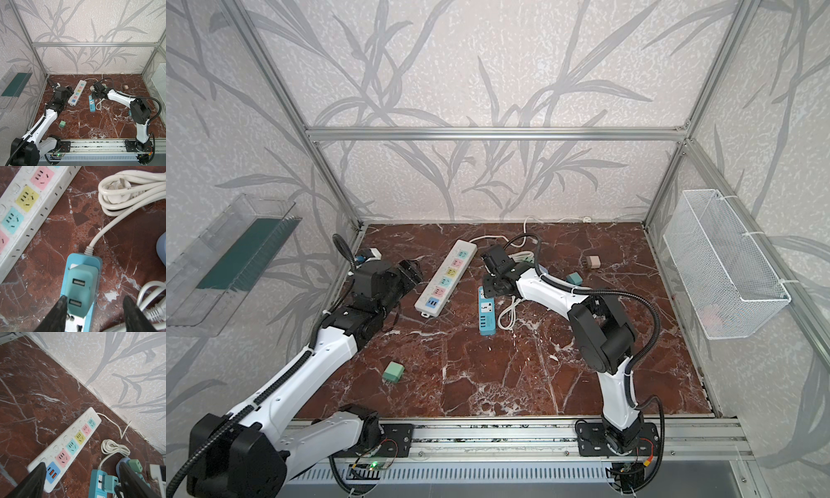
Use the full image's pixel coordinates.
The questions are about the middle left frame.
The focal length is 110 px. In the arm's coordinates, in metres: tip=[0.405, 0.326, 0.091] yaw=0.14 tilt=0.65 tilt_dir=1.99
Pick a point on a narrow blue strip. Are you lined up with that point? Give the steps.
Narrow blue strip: pixel (77, 257)
Going straight down, the gripper lands at: (94, 297)
Gap right in the picture ≈ -0.030 m
Gap up in the picture ≈ 0.036 m
Picture right, in the arm's axes = (cos(yaw), sin(yaw)) = (cos(0.14), sin(0.14)) = (0.990, 0.140)
Picture up, in the arm's axes = (-sin(yaw), cos(yaw)) = (-0.140, 0.990)
Move = gap right · picture right + gap up · picture up = -0.030 · (0.990, 0.140) + 0.036 · (-0.140, 0.990) = (-0.035, 0.031) m
Target = tip + move = (0.405, 0.326) + (-0.035, 0.031) = (0.370, 0.357) m
Distance to move = √((-0.035)² + 0.031²) = 0.047 m
Lined up (within 0.02 m)? 0.047 ≥ 0.02, so no
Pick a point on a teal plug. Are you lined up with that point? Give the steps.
Teal plug: pixel (80, 287)
Going straight down, the gripper lands at: (94, 297)
Gap right in the picture ≈ -0.013 m
Gap up in the picture ≈ 0.010 m
Picture right, in the arm's axes = (cos(yaw), sin(yaw)) = (cos(0.14), sin(0.14)) = (0.990, 0.140)
Picture up, in the arm's axes = (-sin(yaw), cos(yaw)) = (-0.140, 0.990)
Move = gap right · picture right + gap up · picture up = -0.013 · (0.990, 0.140) + 0.010 · (-0.140, 0.990) = (-0.014, 0.008) m
Target = tip + move = (0.405, 0.326) + (-0.014, 0.008) = (0.391, 0.334) m
Distance to move = √((-0.014)² + 0.008²) = 0.016 m
Lined up (within 0.02 m)? 0.016 < 0.02, so yes
